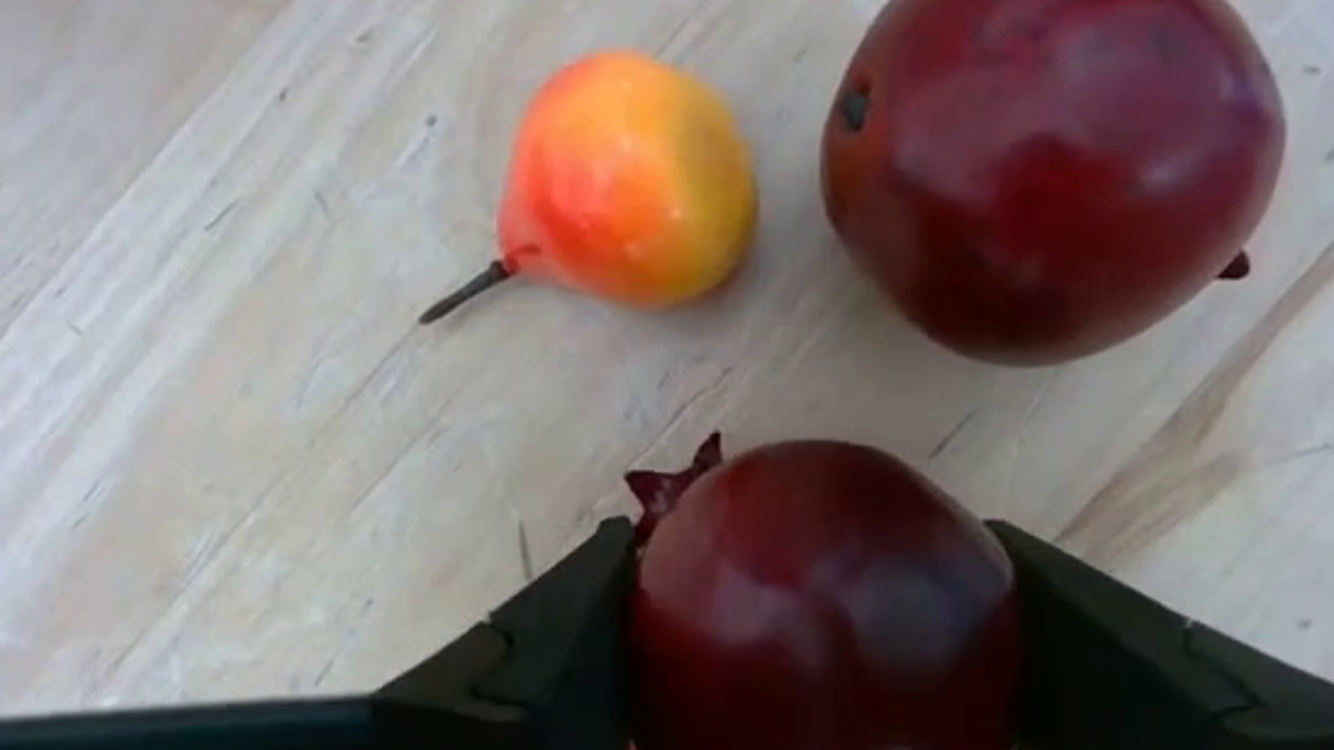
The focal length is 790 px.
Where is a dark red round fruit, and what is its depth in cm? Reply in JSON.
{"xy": [1055, 127], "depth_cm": 7.3}
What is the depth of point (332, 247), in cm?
11.8
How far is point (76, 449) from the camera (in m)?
0.121
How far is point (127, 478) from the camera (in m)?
0.121
